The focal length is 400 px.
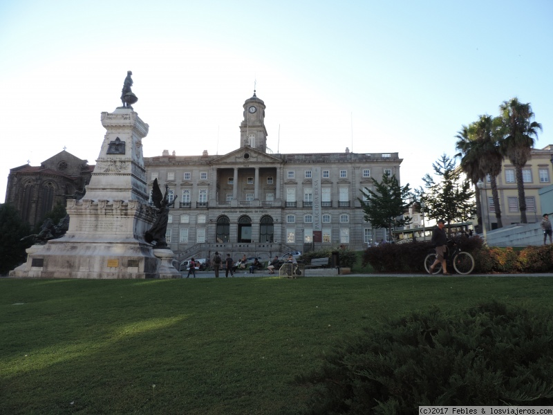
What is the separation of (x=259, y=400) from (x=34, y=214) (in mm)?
68538

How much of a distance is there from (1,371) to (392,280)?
9.22 meters

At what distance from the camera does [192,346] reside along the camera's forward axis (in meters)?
5.41

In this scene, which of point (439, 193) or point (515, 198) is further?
point (515, 198)

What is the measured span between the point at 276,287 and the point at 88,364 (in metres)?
6.44

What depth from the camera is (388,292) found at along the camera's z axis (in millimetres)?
8906

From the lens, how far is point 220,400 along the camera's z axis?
3709mm

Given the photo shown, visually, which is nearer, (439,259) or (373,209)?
(439,259)

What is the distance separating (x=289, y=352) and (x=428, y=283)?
6.40 metres

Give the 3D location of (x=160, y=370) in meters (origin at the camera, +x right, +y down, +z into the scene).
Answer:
(-1.32, 1.84, 4.55)

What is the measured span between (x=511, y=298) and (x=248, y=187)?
56.1 meters

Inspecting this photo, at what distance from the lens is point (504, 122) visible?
33062 mm

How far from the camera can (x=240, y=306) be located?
319 inches

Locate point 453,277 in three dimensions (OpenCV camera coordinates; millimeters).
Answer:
(4975, 1969, 11281)

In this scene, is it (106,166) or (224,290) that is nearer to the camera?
(224,290)

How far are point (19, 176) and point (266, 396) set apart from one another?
7205cm

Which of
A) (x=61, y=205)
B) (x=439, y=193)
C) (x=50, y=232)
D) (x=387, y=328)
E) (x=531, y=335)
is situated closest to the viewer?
(x=531, y=335)

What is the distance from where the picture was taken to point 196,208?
59938mm

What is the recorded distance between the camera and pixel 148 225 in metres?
20.2

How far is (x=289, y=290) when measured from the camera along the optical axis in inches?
398

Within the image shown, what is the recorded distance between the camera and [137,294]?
34.6 feet

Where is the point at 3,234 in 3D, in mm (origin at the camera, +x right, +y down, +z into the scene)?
(-27087, 2643, 39938)

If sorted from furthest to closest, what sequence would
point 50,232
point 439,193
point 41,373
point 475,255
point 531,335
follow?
1. point 439,193
2. point 50,232
3. point 475,255
4. point 41,373
5. point 531,335
